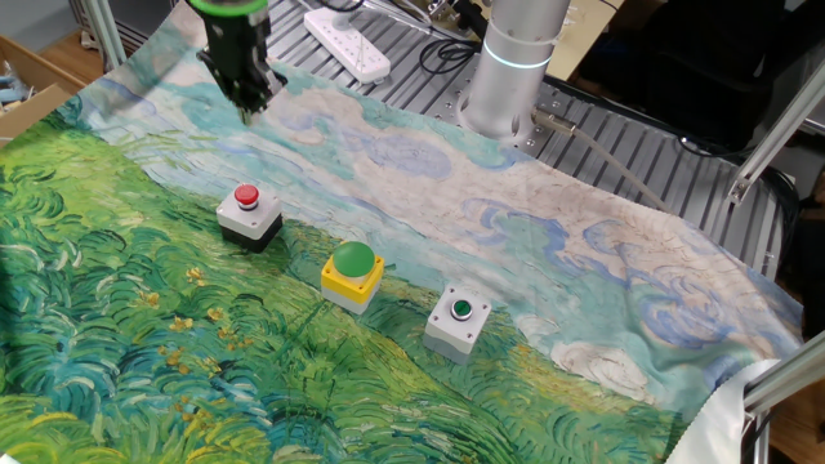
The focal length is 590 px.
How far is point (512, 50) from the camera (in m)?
0.999
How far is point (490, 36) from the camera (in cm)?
102.1
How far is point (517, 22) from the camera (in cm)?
95.8
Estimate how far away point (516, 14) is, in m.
0.951
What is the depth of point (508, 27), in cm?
97.3
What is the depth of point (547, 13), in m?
0.938
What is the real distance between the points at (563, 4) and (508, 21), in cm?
9.0
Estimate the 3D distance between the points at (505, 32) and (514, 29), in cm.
1.9
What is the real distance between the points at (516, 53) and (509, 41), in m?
0.024
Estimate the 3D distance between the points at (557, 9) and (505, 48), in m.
0.105
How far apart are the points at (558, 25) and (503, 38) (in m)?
0.093
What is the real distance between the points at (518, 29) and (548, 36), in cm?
5.5
